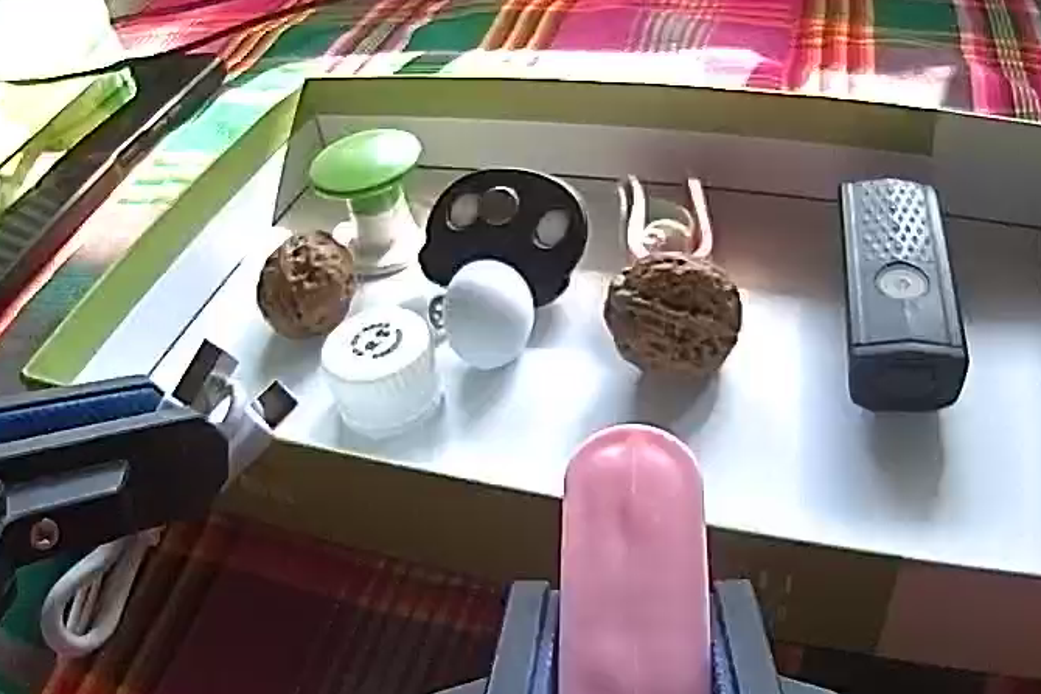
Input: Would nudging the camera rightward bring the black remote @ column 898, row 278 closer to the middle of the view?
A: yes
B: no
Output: A
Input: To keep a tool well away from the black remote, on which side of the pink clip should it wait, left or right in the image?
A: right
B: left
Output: B
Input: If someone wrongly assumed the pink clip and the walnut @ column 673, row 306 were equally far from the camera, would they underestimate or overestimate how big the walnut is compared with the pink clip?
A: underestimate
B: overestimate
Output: A
